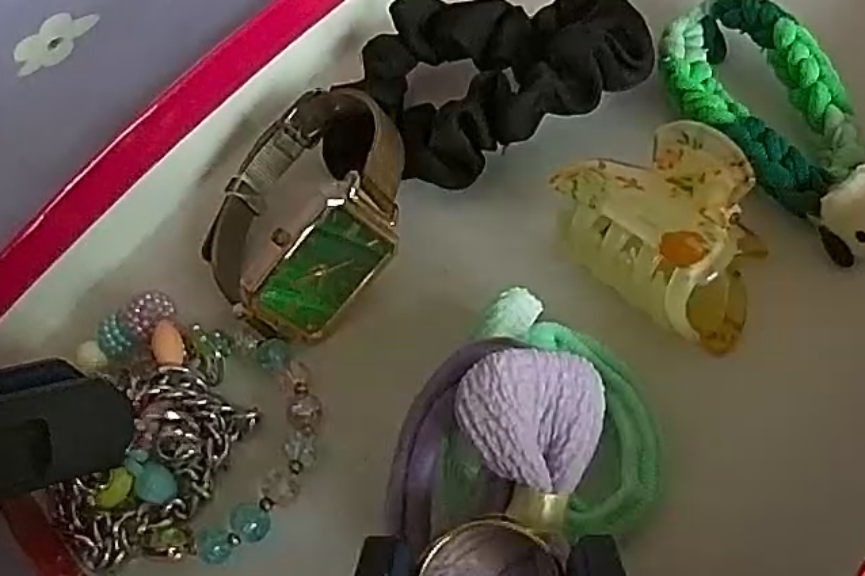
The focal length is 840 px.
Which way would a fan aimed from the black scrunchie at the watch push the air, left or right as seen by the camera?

Left.

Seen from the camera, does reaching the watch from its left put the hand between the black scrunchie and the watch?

No.

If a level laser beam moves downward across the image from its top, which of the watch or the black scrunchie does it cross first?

The black scrunchie.

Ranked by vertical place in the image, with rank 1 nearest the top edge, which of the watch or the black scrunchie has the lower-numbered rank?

The black scrunchie.

